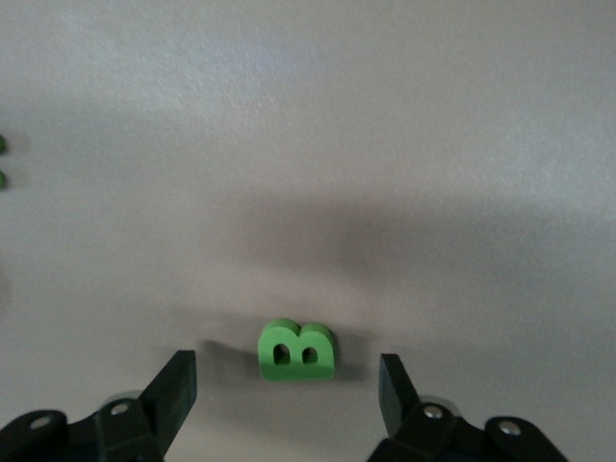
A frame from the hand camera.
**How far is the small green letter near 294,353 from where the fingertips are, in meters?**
0.018 m

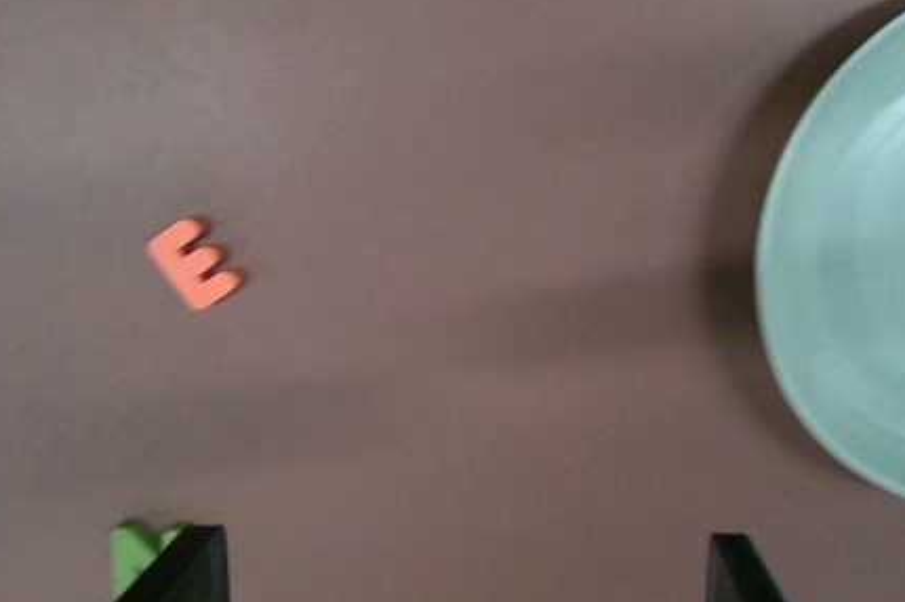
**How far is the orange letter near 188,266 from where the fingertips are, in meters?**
0.187 m

